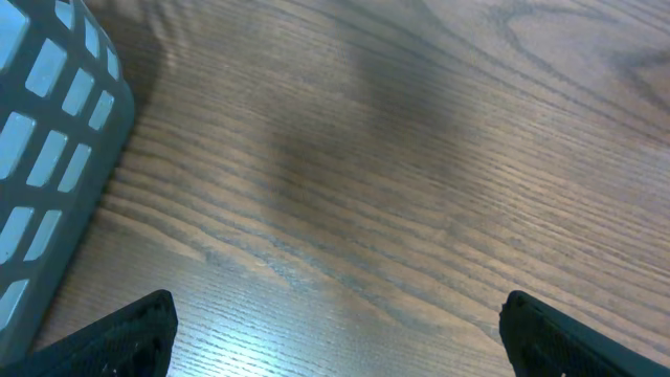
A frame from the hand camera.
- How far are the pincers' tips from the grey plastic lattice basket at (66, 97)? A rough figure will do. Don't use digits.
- sixteen centimetres
